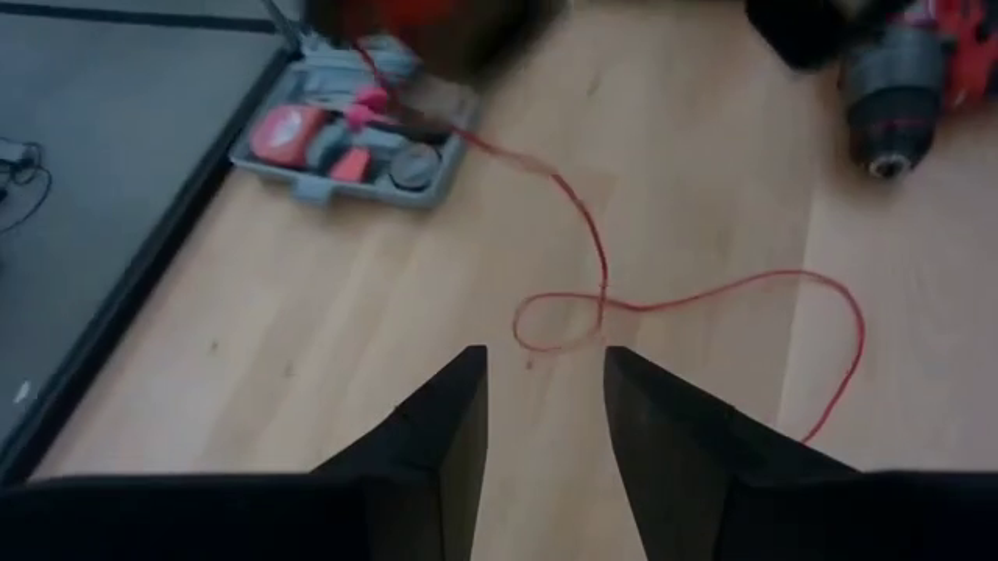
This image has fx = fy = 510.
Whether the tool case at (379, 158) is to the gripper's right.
no

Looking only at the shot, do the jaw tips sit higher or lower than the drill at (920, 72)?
lower

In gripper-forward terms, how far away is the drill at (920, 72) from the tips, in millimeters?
229 millimeters

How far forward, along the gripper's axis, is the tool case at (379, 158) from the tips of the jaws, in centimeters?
32.4 centimeters

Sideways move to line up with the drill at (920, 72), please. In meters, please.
0.240 meters right

